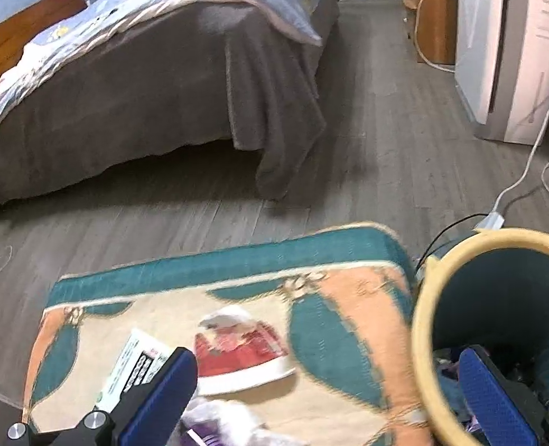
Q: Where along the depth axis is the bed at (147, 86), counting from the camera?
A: 70.9 centimeters
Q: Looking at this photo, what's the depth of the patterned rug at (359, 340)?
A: 27.8 centimeters
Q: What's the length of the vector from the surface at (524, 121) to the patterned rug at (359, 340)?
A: 87.7 centimeters
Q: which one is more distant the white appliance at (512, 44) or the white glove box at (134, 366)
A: the white appliance
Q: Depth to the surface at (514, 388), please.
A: 6.3 centimeters
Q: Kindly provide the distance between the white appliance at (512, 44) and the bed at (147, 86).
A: 91.3 centimeters
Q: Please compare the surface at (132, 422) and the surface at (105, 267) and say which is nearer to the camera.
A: the surface at (132, 422)
